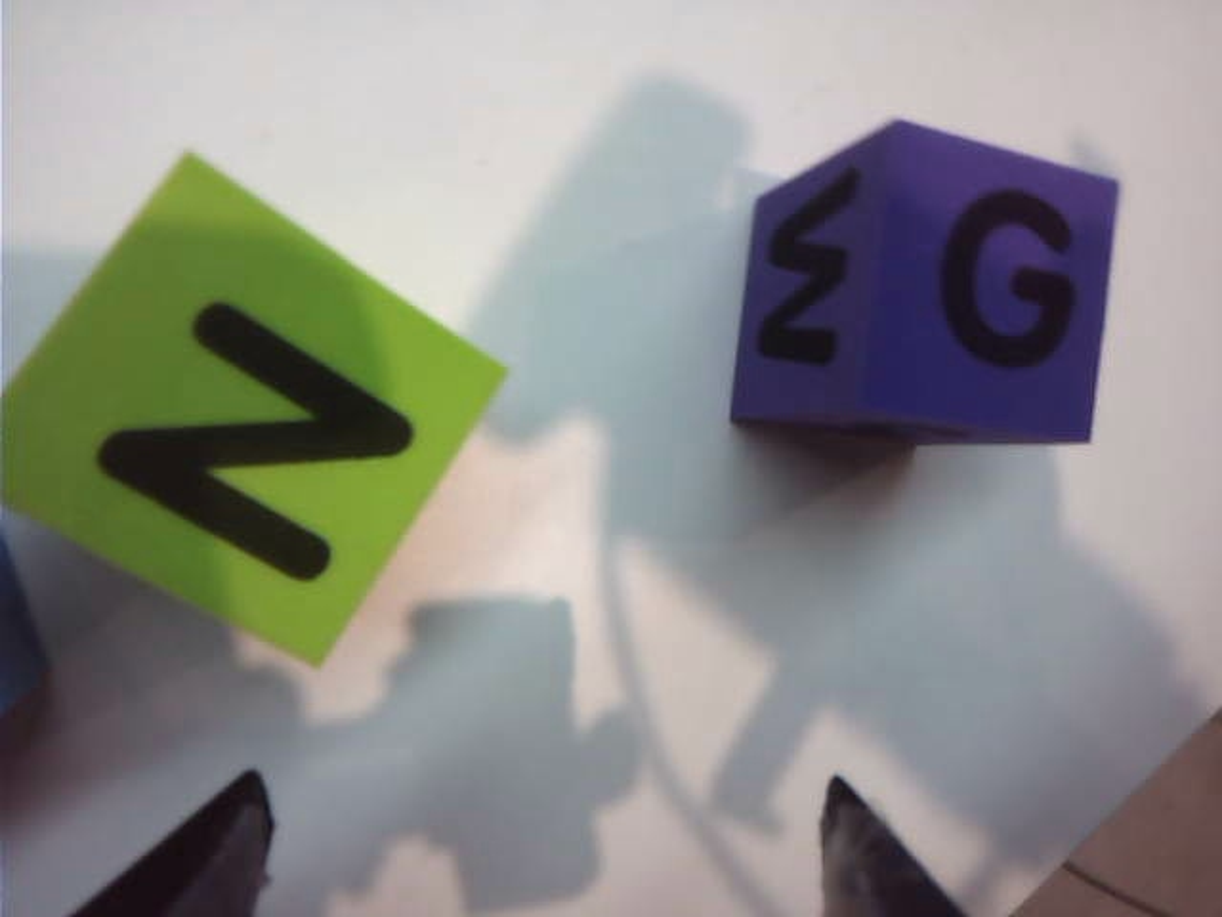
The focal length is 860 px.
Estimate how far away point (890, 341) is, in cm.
14.7
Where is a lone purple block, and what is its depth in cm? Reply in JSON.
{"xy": [927, 283], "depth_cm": 14.9}
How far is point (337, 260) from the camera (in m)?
0.119
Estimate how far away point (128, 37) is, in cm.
15.4
